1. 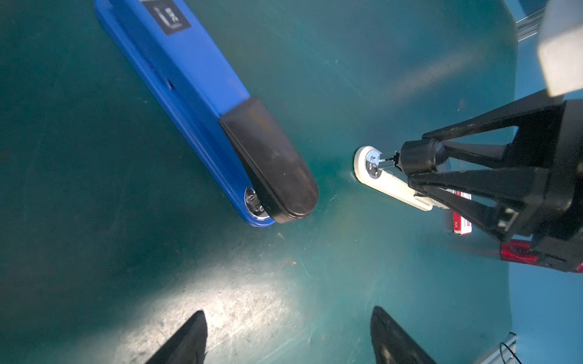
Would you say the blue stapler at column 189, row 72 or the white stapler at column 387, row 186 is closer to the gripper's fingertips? blue stapler
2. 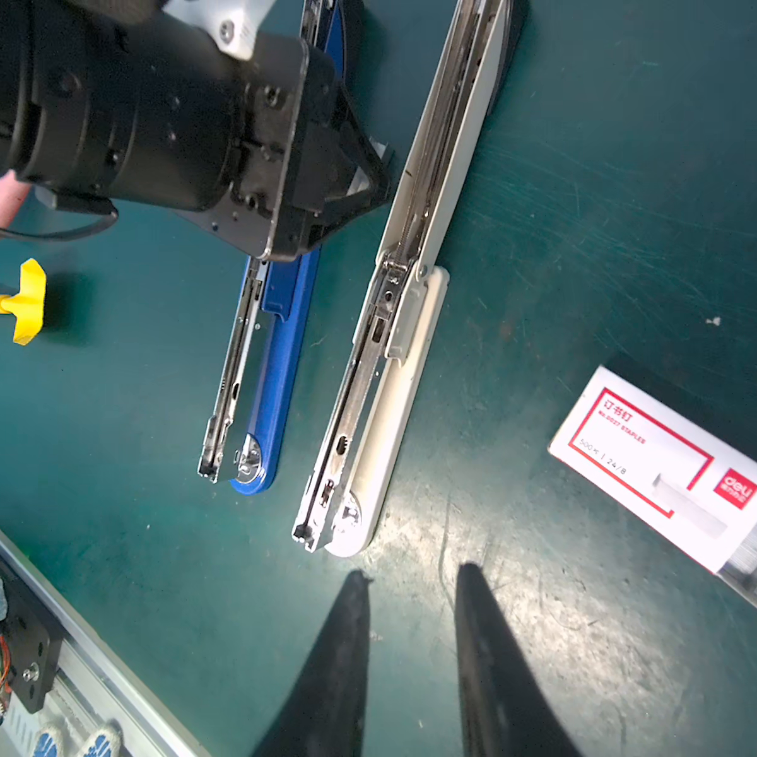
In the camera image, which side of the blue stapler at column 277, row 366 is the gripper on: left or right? right
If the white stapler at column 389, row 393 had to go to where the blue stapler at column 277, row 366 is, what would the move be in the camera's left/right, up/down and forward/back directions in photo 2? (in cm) left: 6.8; up: 1.1; forward: 3.5
